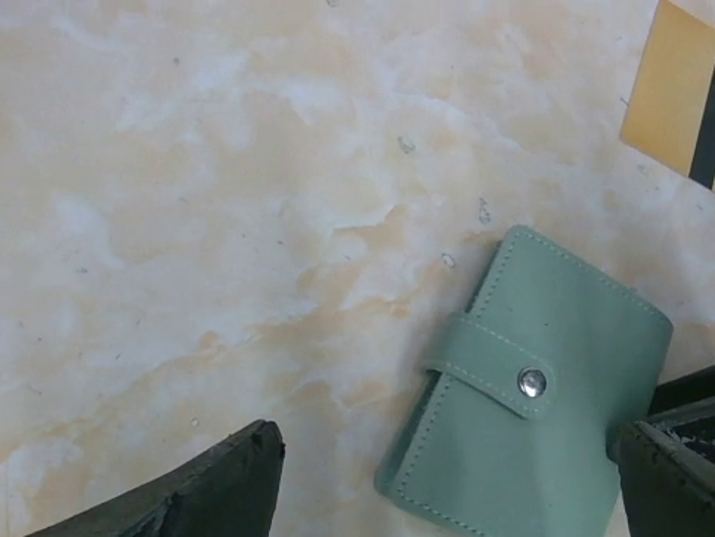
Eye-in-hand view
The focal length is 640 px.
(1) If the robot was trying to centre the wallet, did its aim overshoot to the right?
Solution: No.
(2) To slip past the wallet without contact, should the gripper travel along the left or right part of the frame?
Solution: Left.
